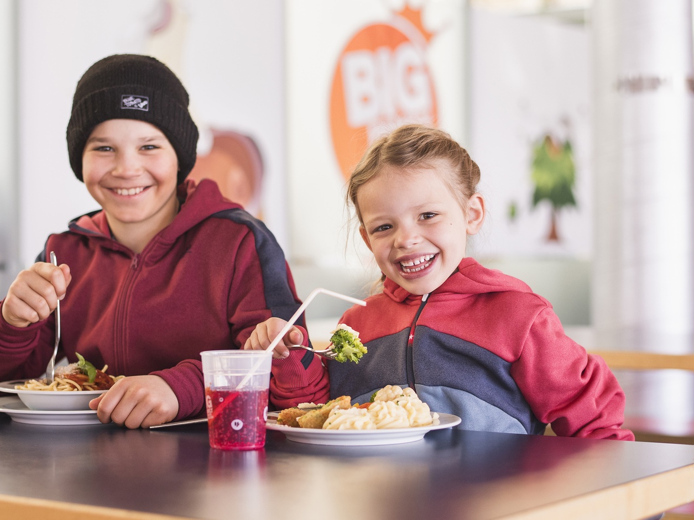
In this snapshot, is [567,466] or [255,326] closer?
[567,466]

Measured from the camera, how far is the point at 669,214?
4.25m

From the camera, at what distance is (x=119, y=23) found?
3.90 m

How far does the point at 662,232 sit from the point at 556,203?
124 inches

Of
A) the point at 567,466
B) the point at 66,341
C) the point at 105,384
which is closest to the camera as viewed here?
the point at 567,466

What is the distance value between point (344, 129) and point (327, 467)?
14.7 ft

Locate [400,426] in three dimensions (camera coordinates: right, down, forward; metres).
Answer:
(0.06, 0.20, 1.13)

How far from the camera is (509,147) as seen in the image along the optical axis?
22.8 feet

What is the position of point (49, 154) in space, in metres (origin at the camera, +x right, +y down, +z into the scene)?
(-1.14, -0.41, 3.57)

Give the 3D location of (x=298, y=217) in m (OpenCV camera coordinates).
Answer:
(-0.26, -0.23, 5.04)

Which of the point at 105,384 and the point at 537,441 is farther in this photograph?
the point at 105,384

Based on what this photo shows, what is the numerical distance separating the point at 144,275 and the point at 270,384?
1.11ft

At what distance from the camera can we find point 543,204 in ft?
23.9

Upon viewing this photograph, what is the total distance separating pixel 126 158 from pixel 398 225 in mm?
504

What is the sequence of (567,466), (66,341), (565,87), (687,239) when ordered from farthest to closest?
(565,87) → (687,239) → (66,341) → (567,466)

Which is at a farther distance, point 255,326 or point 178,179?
point 178,179

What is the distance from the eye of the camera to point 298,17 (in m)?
5.01

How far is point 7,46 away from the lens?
346 cm

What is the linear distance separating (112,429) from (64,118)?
258cm

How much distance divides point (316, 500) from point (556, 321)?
84 centimetres

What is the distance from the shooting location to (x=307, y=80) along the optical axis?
5.07 metres

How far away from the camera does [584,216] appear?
7.76 metres

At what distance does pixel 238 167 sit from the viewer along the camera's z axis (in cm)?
456
